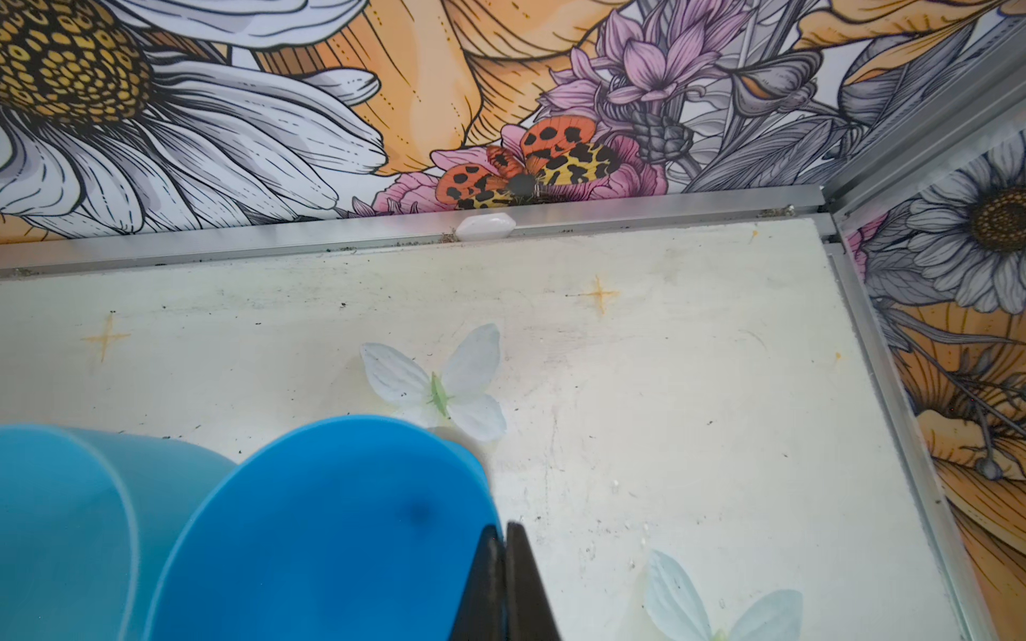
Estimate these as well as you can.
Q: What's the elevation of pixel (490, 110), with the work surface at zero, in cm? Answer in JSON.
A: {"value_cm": 7.9}
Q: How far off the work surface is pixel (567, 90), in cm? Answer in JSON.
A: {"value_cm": 9.0}
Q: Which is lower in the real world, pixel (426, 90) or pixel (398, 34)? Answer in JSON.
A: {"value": "pixel (426, 90)"}
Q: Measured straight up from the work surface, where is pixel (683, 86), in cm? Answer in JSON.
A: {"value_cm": 8.9}
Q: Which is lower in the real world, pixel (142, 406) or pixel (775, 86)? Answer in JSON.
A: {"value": "pixel (142, 406)"}
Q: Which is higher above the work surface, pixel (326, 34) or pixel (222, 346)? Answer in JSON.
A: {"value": "pixel (326, 34)"}
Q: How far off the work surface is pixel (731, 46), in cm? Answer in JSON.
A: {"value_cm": 11.2}
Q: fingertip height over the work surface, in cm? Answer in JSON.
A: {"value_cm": 16.2}
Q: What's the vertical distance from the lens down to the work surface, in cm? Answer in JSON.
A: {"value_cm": 26.7}
